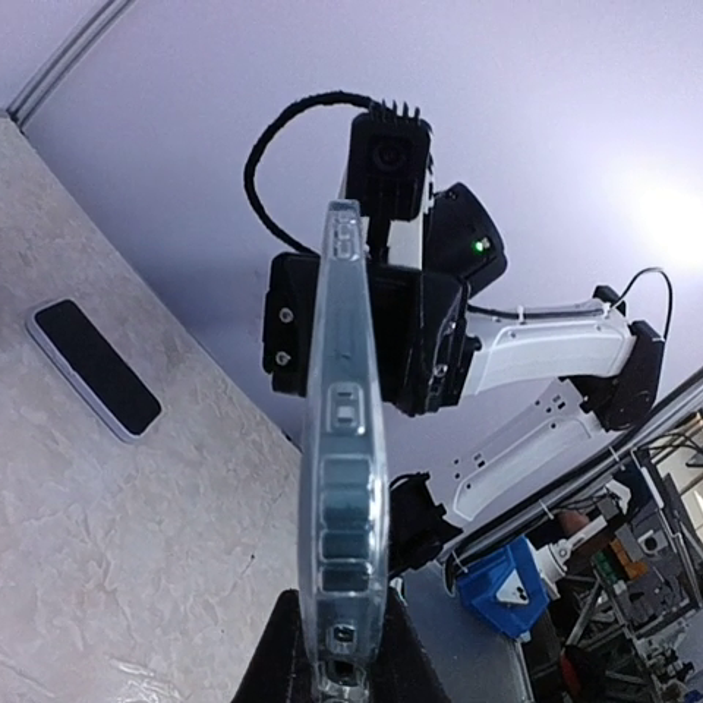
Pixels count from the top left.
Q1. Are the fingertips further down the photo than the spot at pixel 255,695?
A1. No.

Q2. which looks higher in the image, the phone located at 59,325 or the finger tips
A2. The phone located at 59,325 is higher in the image.

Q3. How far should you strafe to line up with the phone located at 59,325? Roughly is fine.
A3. It's 25 cm left.

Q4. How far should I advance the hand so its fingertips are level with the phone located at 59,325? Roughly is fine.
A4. Close to 34 cm.

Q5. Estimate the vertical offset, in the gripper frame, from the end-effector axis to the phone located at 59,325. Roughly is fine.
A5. The gripper should go 8 cm down.

